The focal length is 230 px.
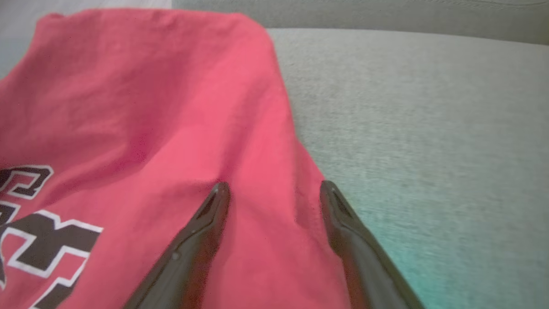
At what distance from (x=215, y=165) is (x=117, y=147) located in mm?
63

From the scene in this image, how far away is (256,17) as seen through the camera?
1.059 feet

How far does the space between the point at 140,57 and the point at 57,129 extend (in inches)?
2.33

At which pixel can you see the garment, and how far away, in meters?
[138,101], 0.125 meters

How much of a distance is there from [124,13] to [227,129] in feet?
0.27

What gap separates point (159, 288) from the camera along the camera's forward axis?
0.06 meters

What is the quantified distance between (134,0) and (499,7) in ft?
3.96

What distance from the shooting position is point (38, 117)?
114 mm

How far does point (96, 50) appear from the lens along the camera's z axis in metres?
0.12

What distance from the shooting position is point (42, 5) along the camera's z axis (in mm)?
1071

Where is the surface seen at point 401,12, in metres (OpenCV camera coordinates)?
(0.156, -0.176, 0.285)

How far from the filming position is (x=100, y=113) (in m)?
0.12

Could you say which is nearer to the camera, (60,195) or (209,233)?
(209,233)

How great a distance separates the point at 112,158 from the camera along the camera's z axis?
123mm

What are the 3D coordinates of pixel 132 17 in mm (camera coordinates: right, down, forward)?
(-74, -72, 118)

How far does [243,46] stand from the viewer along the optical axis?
129mm

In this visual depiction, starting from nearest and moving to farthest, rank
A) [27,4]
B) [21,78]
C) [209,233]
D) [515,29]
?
[209,233]
[21,78]
[515,29]
[27,4]

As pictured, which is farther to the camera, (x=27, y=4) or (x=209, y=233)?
(x=27, y=4)
